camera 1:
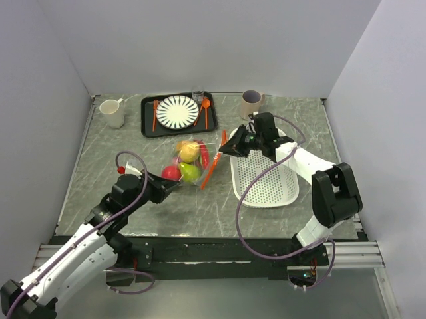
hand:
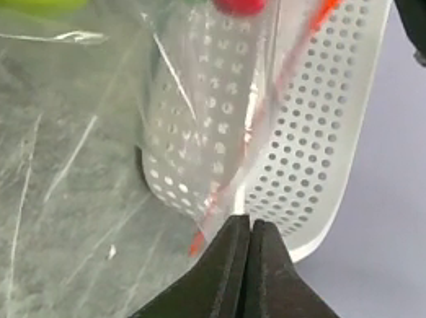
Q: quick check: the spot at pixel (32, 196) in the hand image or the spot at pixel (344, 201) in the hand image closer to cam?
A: The spot at pixel (32, 196) in the hand image
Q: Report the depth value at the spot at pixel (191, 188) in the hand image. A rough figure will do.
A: Around 39 cm
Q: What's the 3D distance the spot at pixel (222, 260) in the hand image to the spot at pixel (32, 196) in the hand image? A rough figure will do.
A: Around 25 cm
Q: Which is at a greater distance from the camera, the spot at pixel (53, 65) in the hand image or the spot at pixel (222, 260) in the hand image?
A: The spot at pixel (53, 65) in the hand image
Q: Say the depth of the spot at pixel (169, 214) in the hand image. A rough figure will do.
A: Around 48 cm
